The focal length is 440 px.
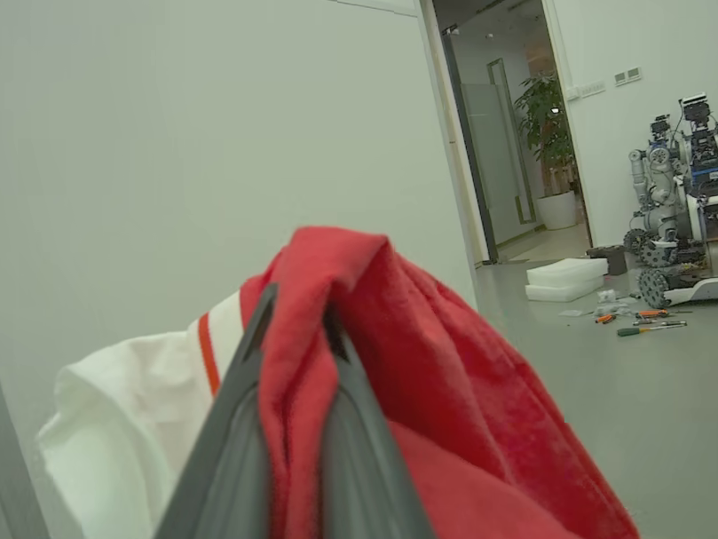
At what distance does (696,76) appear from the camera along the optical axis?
10.502ft

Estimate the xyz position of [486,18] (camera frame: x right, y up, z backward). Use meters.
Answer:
(1.213, 2.430, -4.424)

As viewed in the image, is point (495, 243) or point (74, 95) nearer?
point (74, 95)

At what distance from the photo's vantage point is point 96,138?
509 millimetres

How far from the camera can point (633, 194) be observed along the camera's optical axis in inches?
141.43

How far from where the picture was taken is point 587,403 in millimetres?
1646

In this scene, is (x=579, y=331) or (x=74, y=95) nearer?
(x=74, y=95)

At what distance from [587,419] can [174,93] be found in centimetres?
157.4

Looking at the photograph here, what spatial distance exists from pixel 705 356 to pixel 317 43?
1856 millimetres

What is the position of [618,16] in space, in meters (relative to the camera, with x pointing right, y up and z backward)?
(1.826, 1.804, -3.374)

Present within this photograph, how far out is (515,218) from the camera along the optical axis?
15.861 feet

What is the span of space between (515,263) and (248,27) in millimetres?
3967

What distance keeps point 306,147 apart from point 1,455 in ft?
2.120

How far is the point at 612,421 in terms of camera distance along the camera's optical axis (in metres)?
1.508

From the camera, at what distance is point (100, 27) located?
0.527 m

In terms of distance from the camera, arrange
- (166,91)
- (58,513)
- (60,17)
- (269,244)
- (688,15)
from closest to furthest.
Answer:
(58,513), (60,17), (166,91), (269,244), (688,15)

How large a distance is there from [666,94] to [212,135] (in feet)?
12.063

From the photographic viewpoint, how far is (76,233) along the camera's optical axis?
478mm

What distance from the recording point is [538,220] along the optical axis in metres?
4.959

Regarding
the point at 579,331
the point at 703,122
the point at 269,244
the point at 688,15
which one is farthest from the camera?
the point at 688,15

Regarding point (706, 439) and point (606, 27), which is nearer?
point (706, 439)

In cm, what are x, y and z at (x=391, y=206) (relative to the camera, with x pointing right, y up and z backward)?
(6.6, 13.4, -94.3)

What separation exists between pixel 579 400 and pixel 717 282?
1.227m
